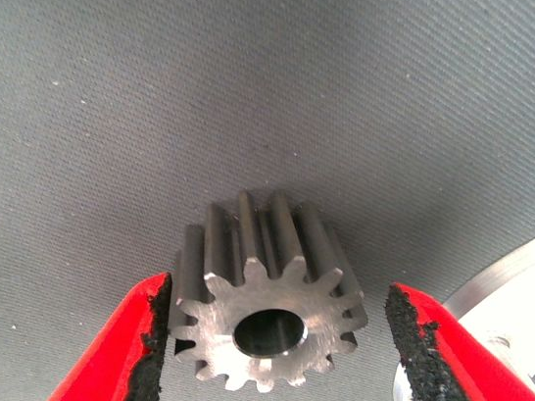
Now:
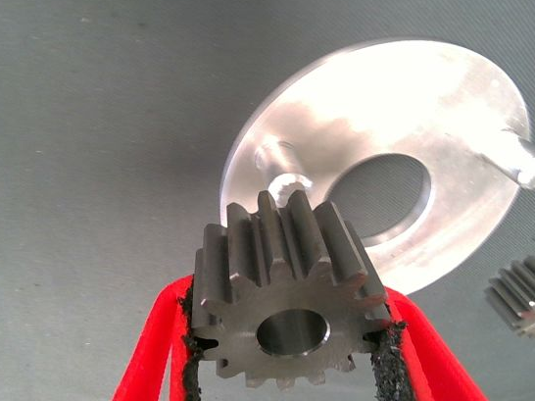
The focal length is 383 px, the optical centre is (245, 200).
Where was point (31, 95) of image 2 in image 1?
hidden
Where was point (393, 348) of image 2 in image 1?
on the gripper
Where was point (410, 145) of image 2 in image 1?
out of view
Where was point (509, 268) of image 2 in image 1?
out of view
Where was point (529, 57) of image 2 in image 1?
out of view
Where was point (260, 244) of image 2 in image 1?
on the gripper
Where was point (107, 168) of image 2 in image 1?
hidden
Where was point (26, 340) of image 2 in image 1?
out of view
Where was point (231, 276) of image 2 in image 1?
on the gripper
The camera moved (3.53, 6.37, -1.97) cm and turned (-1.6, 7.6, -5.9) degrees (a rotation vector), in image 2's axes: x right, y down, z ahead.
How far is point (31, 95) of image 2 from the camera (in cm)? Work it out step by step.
Match in image 1: hidden, so can't triangulate
Depth ≈ 12.6 cm
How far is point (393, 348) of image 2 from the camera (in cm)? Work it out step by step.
Match in image 1: it moves with the camera, so can't triangulate
Depth ≈ 7.5 cm
